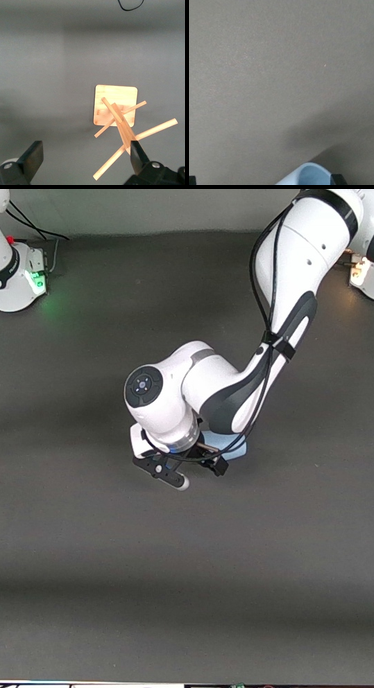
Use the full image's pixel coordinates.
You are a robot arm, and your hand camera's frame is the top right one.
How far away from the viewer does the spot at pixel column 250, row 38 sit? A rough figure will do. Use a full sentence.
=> The depth at the spot at pixel column 250, row 38 is 22 cm.
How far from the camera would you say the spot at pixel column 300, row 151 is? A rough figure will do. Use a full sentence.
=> In this image, the depth of the spot at pixel column 300, row 151 is roughly 22 cm.
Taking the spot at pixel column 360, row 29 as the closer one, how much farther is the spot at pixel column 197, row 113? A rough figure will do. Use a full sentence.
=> Taking the spot at pixel column 360, row 29 as the reference, the spot at pixel column 197, row 113 is farther away by 5 cm.
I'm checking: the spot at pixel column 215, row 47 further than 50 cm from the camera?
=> No
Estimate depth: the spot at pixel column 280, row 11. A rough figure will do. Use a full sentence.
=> The picture puts the spot at pixel column 280, row 11 at a depth of 21 cm.
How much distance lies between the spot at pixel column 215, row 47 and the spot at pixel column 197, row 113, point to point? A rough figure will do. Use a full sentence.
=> As the crow flies, the spot at pixel column 215, row 47 to the spot at pixel column 197, row 113 is 7 cm.
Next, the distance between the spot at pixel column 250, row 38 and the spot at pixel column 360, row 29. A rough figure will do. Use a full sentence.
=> The distance of the spot at pixel column 250, row 38 from the spot at pixel column 360, row 29 is about 10 cm.
